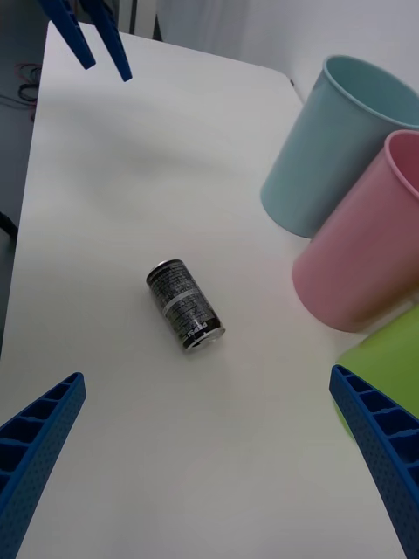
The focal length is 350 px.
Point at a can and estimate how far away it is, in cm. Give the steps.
Location: (183, 305)
Opposite edges: (163, 316), (202, 293)
Size in pixels = sqrt((202 - 163)**2 + (316 - 293)**2) = 45 px
Physical size ~ 5.2 cm
Depth = focal length * physical size / size in pixels = 350 * 5.2 / 45 = 40.4 cm
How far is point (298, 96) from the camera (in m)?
0.89
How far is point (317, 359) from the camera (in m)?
0.45
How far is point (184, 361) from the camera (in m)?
0.40
